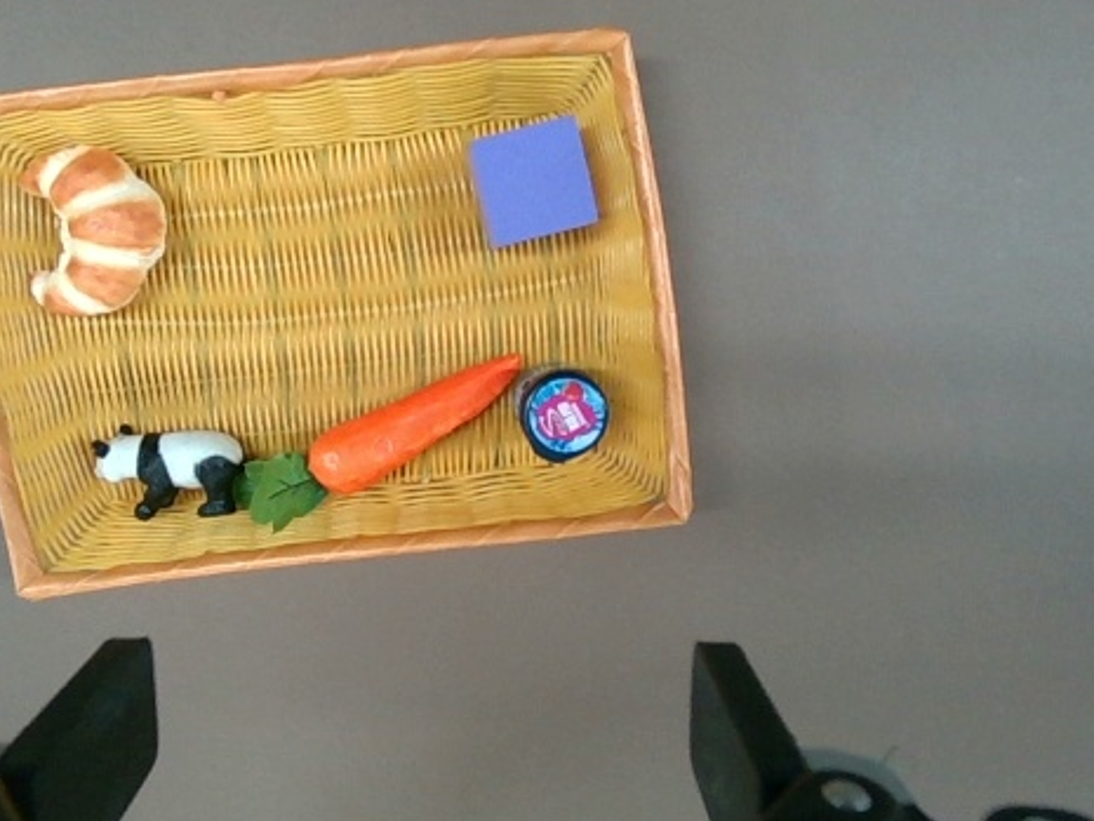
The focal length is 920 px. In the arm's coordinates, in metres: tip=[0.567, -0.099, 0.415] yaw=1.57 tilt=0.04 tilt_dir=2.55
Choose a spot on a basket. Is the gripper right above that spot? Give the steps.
Basket: pixel (328, 281)
Spot straight below the gripper: (449, 421)
Error right in the image ≈ -0.074 m
Error up in the image ≈ 0.086 m
Image right, in the arm's axes = (cos(yaw), sin(yaw)) = (cos(1.57), sin(1.57)) = (0.001, 1.000)
Image up, in the arm's axes = (-sin(yaw), cos(yaw)) = (-1.000, 0.001)
Move = error right × image right + error up × image up = -0.074 × (0.001, 1.000) + 0.086 × (-1.000, 0.001) = (-0.086, -0.074) m
Goal = tip + move = (0.567, -0.099) + (-0.086, -0.074) = (0.481, -0.173) m
Distance to move = √((-0.086)² + (-0.074)²) = 0.113 m
Lined up (within 0.02 m)? 0.113 ≥ 0.02, so no
